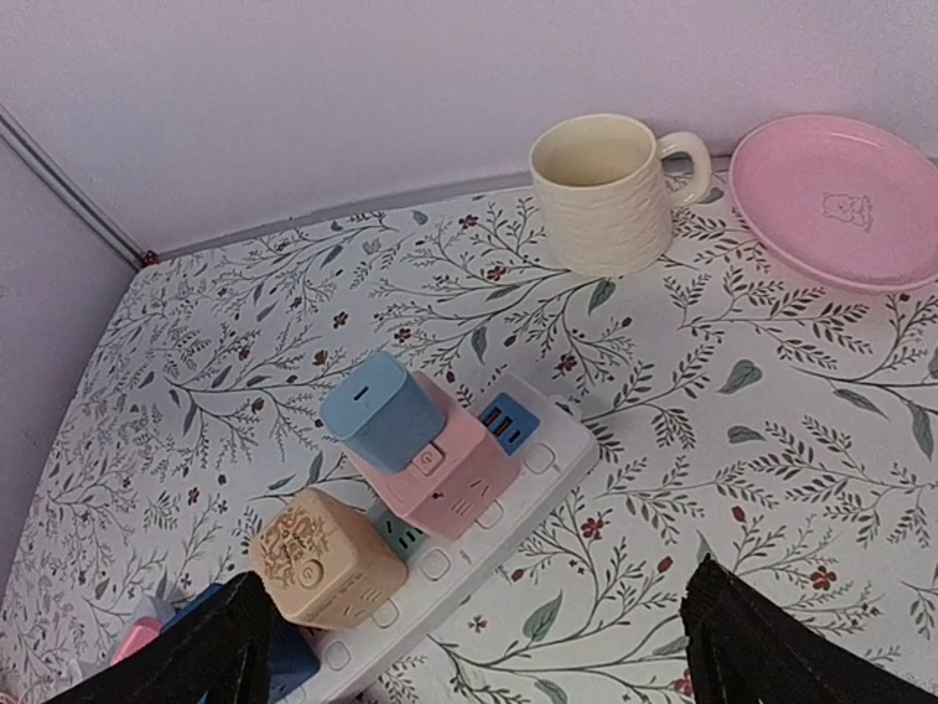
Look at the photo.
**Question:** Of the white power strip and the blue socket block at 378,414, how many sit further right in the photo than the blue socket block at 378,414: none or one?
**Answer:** one

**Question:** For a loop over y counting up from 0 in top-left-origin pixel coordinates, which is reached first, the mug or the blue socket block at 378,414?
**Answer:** the mug

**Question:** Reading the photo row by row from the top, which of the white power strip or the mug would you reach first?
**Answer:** the mug

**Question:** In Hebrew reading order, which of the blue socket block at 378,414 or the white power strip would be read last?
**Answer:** the blue socket block

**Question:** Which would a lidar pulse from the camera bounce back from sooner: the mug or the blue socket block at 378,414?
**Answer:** the blue socket block

